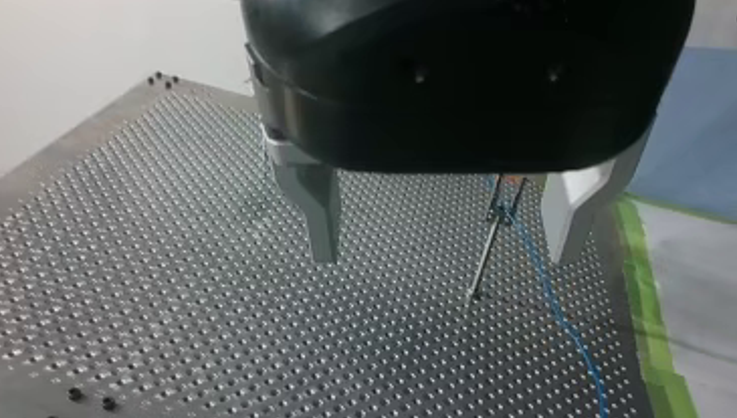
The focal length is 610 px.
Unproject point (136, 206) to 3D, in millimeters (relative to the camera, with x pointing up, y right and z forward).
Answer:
(2, -283, 767)

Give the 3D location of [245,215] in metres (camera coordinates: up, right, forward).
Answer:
(-0.008, -0.157, 0.793)

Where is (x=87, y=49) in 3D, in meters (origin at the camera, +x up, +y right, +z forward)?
(0.404, -0.711, 1.613)

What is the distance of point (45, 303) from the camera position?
610 mm

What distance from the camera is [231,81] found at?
5.181ft

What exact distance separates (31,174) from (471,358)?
58.1 centimetres

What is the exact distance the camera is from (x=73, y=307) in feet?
2.004

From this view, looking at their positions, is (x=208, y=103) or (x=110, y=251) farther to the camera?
(x=208, y=103)

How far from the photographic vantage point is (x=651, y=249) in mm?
898

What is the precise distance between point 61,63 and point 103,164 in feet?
3.211

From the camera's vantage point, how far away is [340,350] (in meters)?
0.621

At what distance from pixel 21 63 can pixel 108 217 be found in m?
1.174

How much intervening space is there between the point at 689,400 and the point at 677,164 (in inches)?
27.13

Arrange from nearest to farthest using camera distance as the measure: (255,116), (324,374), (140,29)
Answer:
(324,374) → (255,116) → (140,29)

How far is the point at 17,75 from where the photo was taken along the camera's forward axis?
5.554ft

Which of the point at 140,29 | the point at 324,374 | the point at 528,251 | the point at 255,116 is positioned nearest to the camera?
the point at 324,374

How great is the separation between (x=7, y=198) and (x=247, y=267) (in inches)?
11.61

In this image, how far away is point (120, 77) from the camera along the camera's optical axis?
1638 mm

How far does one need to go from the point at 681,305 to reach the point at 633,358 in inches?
6.50

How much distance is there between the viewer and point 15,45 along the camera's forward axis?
1645 millimetres

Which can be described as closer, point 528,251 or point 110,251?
point 110,251

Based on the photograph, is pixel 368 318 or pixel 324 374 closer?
pixel 324 374

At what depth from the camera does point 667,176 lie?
119.1 centimetres
